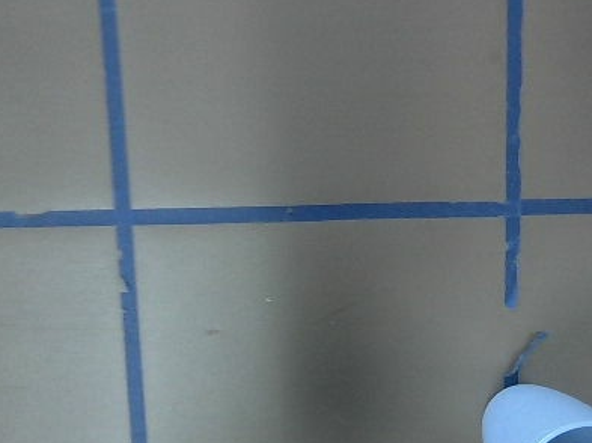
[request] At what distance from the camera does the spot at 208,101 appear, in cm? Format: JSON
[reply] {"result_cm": 42.8}
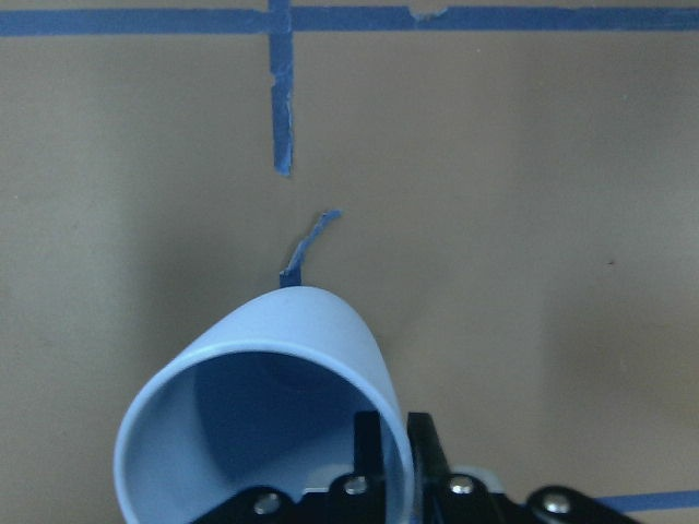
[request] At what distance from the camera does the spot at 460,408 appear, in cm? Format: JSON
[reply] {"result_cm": 24.9}
